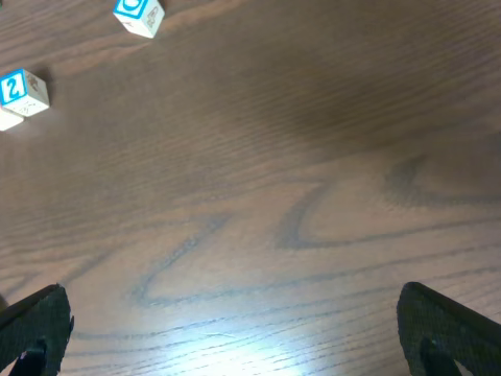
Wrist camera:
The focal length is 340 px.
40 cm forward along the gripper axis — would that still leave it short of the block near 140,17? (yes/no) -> no
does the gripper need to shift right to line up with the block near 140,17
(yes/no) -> no
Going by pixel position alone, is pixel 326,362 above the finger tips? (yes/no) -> no
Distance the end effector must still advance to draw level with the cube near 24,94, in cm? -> 24.2 cm
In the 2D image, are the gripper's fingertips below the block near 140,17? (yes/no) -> yes
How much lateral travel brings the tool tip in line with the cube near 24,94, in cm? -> left by 18.9 cm
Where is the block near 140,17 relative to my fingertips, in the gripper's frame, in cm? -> left by 7.9 cm, up by 8.4 cm and forward by 25.8 cm
